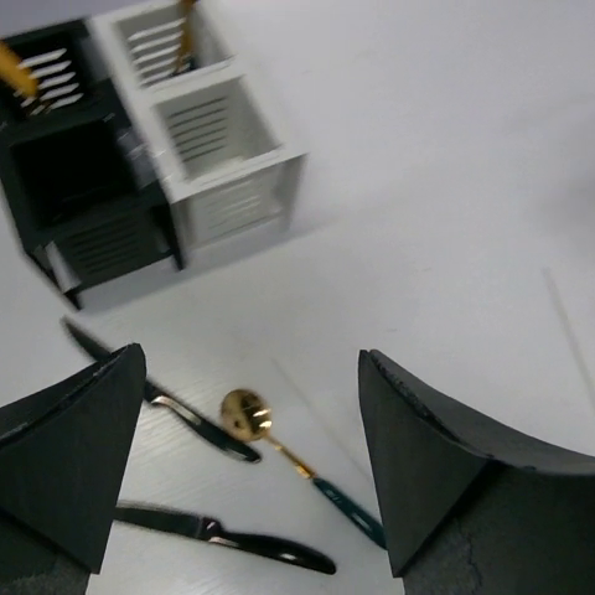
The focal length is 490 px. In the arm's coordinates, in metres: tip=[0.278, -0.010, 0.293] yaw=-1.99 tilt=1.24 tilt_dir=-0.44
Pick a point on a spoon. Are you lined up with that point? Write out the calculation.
Spoon: pixel (247, 420)
Where the gripper would land if lowered vertically: (243, 435)
Error right in the image ≈ 0.004 m
Error up in the image ≈ 0.011 m
Image right, in the arm's axes = (cos(yaw), sin(yaw)) = (cos(-1.99), sin(-1.99)) = (-0.407, -0.913)
Image up, in the arm's axes = (-sin(yaw), cos(yaw)) = (0.913, -0.407)
Move = error right × image right + error up × image up = 0.004 × (-0.407, -0.913) + 0.011 × (0.913, -0.407) = (0.008, -0.008) m
Target = tip + move = (0.278, -0.010) + (0.008, -0.008) = (0.286, -0.018) m
Length of the move = √(0.008² + (-0.008)²) = 0.011 m
Lined up (within 0.02 m)? 0.011 < 0.02, so yes
